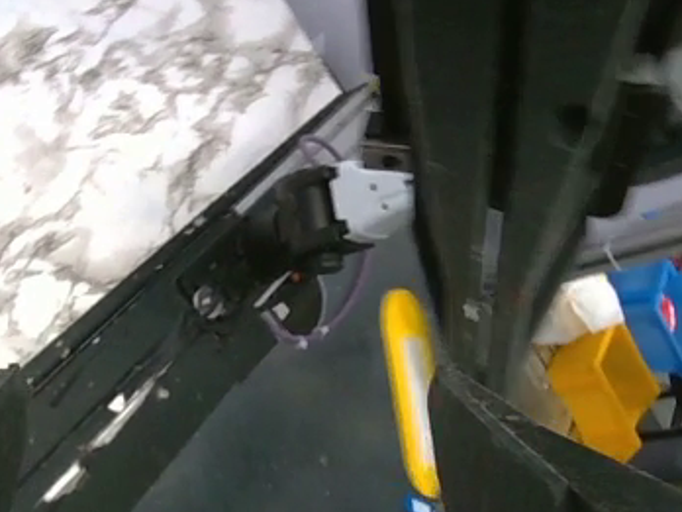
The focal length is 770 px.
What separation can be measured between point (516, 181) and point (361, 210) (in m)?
0.450

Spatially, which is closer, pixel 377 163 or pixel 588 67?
pixel 588 67

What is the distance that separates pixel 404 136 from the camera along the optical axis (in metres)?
0.232

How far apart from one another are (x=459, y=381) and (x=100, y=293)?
543 millimetres

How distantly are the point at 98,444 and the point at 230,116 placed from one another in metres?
0.361

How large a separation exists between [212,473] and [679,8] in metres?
0.573

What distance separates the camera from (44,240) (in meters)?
0.607

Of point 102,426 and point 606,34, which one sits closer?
point 606,34

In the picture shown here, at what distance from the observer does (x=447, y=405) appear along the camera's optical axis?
139 mm

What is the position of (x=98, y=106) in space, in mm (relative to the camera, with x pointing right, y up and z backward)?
(-218, 134, -678)

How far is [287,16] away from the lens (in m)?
0.891

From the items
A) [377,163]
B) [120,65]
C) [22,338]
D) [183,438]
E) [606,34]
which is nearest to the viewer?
[606,34]

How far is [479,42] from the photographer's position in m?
0.169

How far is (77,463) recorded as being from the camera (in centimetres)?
57.8

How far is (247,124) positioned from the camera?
2.640 ft

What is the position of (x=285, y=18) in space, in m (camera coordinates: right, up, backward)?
(-0.066, 0.271, -0.890)

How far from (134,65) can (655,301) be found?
2.582ft

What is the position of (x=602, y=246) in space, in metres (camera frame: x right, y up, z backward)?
(0.294, 0.010, -0.905)

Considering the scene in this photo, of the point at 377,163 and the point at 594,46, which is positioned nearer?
the point at 594,46

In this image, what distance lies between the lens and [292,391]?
2.485 ft

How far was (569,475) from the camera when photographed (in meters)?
0.095

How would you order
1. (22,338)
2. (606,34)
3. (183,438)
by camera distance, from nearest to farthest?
(606,34), (22,338), (183,438)

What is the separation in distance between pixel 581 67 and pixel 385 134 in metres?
0.079
